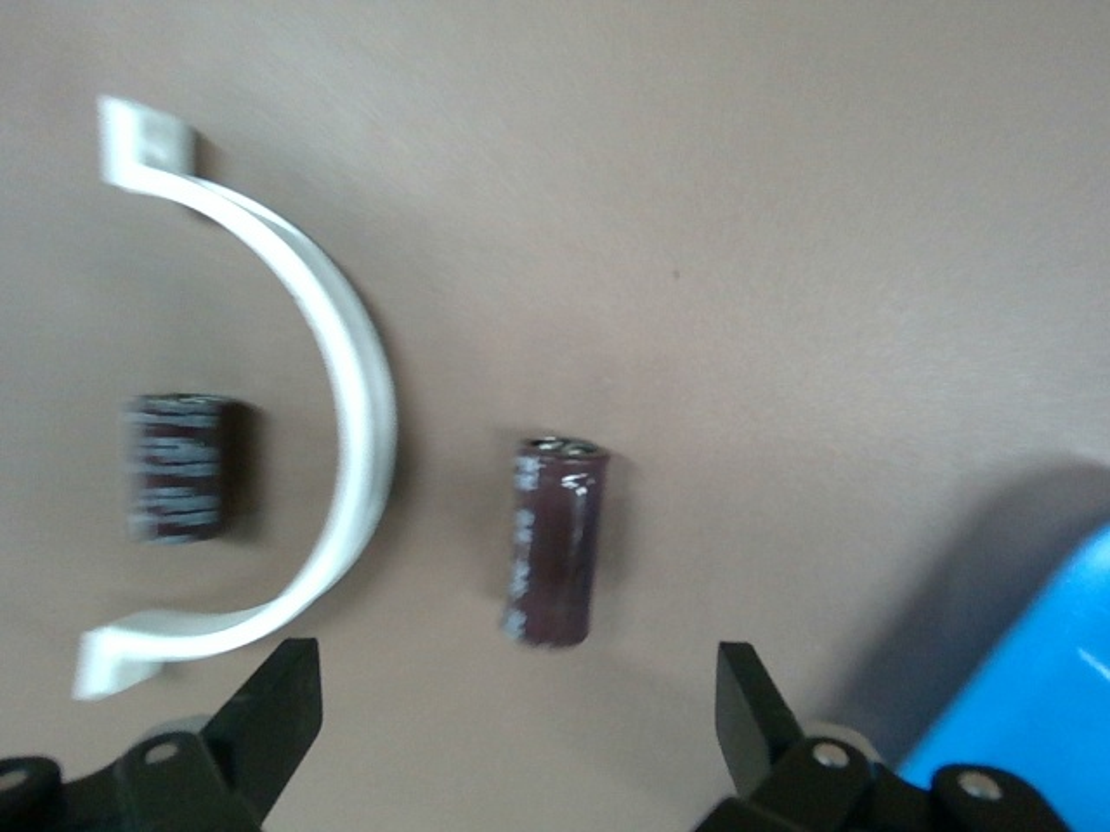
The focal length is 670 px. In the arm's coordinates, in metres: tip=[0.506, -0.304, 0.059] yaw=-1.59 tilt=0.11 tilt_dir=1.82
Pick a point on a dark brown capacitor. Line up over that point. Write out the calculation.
Dark brown capacitor: pixel (559, 539)
Where the gripper would land: (541, 611)
Offset right in the picture ≈ 0.006 m
Offset up in the picture ≈ 0.022 m
Picture right, in the arm's axes = (cos(yaw), sin(yaw)) = (cos(-1.59), sin(-1.59)) = (-0.019, -1.000)
Picture up, in the arm's axes = (-sin(yaw), cos(yaw)) = (1.000, -0.019)
Move = offset right × picture right + offset up × picture up = 0.006 × (-0.019, -1.000) + 0.022 × (1.000, -0.019) = (0.022, -0.006) m
New position = tip + move = (0.506, -0.304) + (0.022, -0.006) = (0.528, -0.310) m
Distance to move = √(0.022² + (-0.006)²) = 0.023 m
Already lined up (within 0.02 m)? 0.023 ≥ 0.02, so no
